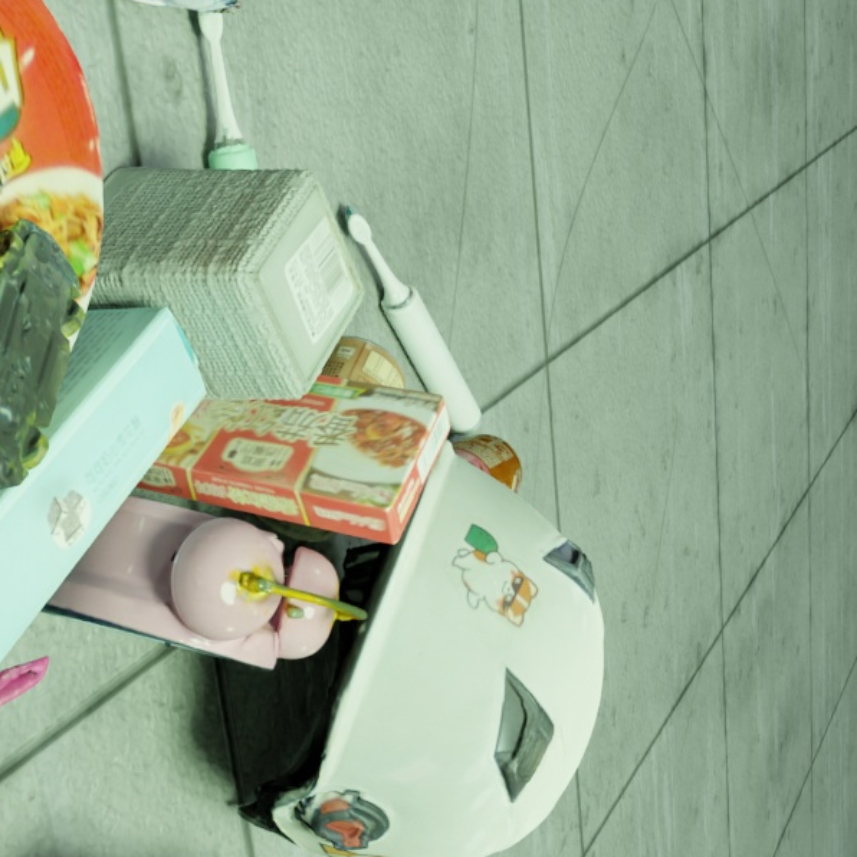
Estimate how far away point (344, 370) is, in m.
0.74
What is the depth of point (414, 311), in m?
0.88
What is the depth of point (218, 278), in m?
0.57
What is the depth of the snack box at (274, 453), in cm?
64.1
